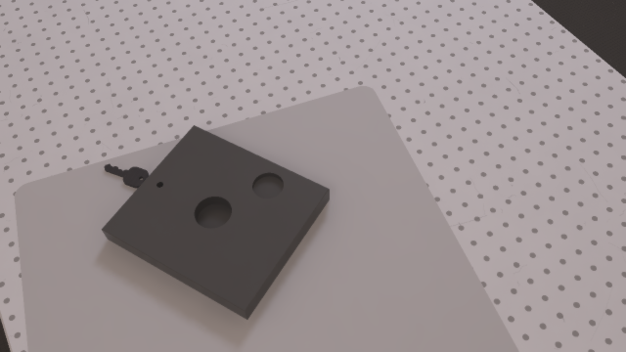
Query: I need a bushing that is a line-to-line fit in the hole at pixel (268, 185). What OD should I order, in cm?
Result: 2.7
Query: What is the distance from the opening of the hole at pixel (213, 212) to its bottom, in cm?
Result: 1.2
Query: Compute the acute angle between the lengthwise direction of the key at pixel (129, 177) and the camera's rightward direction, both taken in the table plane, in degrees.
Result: 23
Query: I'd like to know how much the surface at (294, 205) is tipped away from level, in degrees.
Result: 0
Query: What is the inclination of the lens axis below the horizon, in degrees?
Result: 55
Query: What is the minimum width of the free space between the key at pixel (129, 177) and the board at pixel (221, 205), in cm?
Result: 0.9
